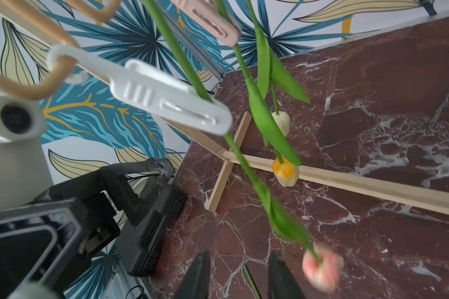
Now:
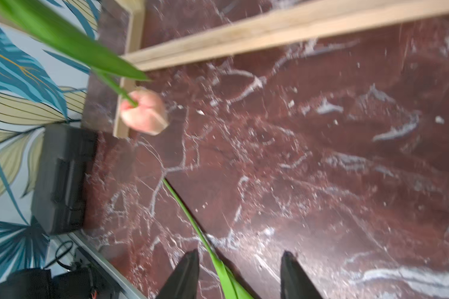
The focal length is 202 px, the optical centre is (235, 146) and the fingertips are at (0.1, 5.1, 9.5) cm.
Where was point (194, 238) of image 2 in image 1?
out of view
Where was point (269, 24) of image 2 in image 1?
[373, 187]
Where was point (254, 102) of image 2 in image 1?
[346, 233]
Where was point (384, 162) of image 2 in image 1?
out of view
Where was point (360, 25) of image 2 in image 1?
out of view
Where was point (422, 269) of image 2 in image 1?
out of view
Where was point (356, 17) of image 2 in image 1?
out of view
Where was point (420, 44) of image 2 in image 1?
out of view
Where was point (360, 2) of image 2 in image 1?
out of view
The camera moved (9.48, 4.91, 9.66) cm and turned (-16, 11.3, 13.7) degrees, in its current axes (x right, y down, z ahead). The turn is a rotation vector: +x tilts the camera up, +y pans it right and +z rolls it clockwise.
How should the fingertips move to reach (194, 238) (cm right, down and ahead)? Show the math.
Same point in image 1: out of view, so can't triangulate
Depth ≈ 29.3 cm
Right of the camera ≈ -6.0 cm
Down from the camera ≈ 12.4 cm
From the fingertips = (right, down, depth) − fingertips = (-6.0, 12.4, 29.3) − (0.1, 5.1, 9.5) = (-6.1, 7.3, 19.8) cm
Is that point where the fingertips would close? no
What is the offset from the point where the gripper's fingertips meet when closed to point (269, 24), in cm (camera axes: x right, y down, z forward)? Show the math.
Same point in image 1: (373, 187)
Lens distortion: small, but non-square pixels can throw off triangulation
Depth ≈ 21.1 cm
Right of the camera ≈ 3.5 cm
Down from the camera ≈ -12.0 cm
From the fingertips = (right, down, depth) − fingertips = (3.5, -12.0, 21.1) − (0.1, 5.1, 9.5) = (3.4, -17.1, 11.6) cm
Is that point where the fingertips would close? no
